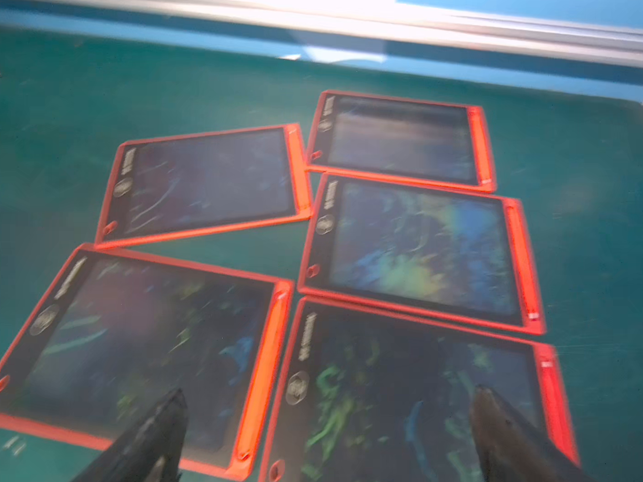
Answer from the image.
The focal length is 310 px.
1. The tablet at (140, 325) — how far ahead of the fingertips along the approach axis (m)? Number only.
0.156
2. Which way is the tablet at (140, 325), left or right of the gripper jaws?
left
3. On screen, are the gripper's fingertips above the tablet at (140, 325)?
no
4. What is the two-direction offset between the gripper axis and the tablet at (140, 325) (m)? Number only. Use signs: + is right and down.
(-0.173, 0.106)
